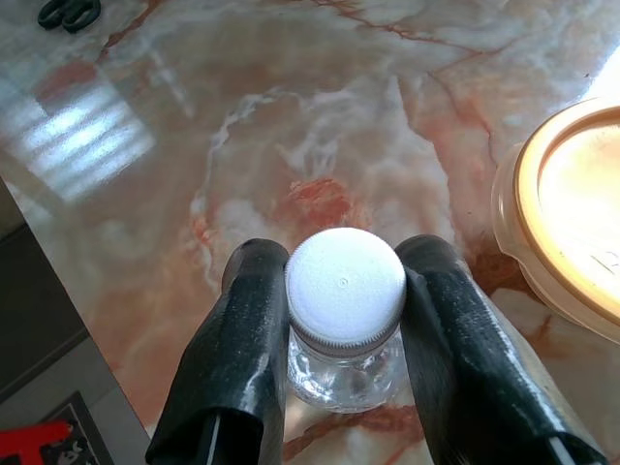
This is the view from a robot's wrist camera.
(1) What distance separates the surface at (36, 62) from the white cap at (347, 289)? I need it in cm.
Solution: The surface at (36, 62) and the white cap at (347, 289) are 41.7 cm apart.
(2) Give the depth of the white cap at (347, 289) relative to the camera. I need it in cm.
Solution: Measured from the camera, the white cap at (347, 289) is 8.4 cm away.
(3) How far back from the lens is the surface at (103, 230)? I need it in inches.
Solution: Along the camera's viewing axis, the surface at (103, 230) is 10.5 in out.
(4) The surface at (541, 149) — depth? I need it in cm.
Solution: In this image, the depth of the surface at (541, 149) is roughly 18.4 cm.
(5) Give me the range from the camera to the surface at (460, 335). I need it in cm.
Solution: The surface at (460, 335) has a depth from the camera of 6.2 cm.
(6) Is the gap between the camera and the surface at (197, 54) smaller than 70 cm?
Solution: Yes.
